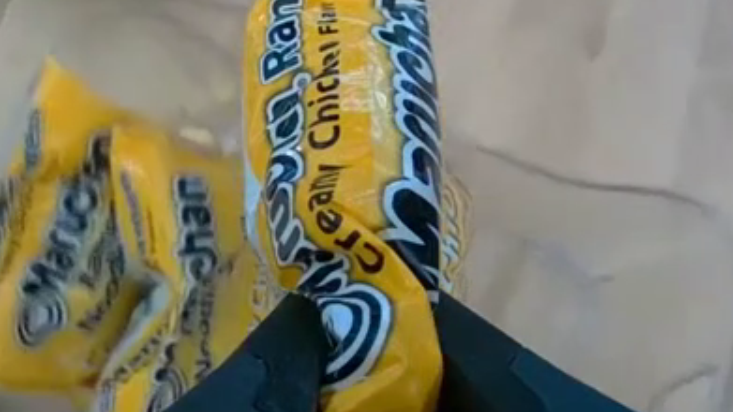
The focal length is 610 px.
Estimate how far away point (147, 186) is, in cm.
22.9
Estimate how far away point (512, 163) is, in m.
0.307
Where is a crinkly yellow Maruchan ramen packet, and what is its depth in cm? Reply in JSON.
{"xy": [344, 141], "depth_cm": 10.0}
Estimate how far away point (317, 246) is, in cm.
9.4
